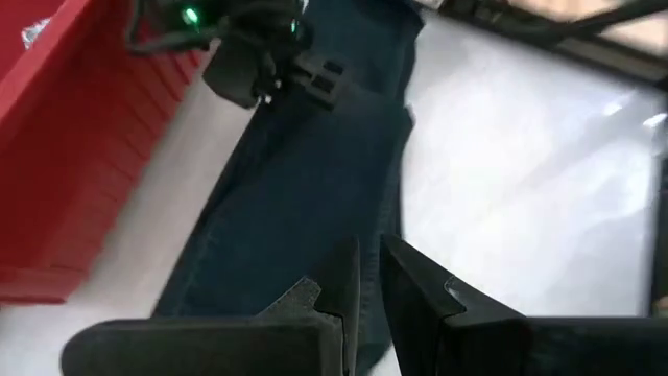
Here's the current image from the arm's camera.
[request] Is the denim at pixel [305, 194] less than 20 centimetres away from the gripper tips or not?
[reply] Nope
